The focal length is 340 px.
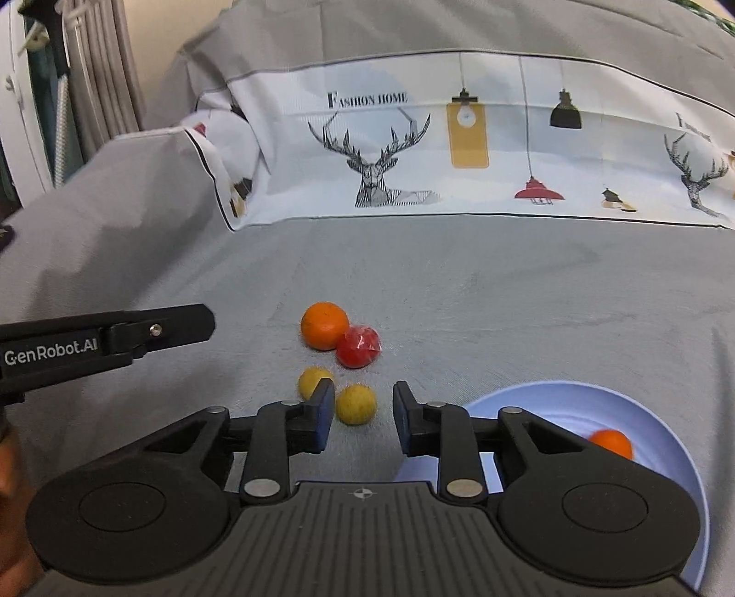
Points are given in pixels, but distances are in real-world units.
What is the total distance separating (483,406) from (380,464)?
0.07 m

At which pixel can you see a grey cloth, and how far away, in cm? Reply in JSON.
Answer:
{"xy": [506, 285], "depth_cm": 31.1}

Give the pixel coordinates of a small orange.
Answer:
[611, 443]

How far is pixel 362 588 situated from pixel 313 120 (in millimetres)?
573

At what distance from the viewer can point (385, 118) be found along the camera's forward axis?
1.610ft

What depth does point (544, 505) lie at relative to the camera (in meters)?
0.05

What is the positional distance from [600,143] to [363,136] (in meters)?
0.40

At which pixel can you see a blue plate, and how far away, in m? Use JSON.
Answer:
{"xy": [552, 395], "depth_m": 0.190}

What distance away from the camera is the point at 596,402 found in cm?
17.9

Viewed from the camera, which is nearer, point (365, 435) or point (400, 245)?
point (365, 435)

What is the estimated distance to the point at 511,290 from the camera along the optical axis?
1.003 feet

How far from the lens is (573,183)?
0.45m

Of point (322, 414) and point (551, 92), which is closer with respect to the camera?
point (322, 414)

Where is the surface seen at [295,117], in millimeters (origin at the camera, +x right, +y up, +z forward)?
(-111, 306, 488)

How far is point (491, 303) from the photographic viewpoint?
29.5 cm

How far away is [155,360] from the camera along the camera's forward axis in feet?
0.93

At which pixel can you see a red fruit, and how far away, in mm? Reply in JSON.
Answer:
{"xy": [359, 346], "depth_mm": 249}

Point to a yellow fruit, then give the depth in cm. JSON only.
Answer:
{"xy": [355, 404], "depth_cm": 21.6}

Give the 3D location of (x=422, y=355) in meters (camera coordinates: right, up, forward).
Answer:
(0.045, -0.037, 0.262)

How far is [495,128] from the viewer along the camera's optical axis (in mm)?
461

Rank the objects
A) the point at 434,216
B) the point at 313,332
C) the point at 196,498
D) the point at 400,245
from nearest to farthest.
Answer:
the point at 196,498
the point at 313,332
the point at 400,245
the point at 434,216

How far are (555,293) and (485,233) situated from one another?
127 mm
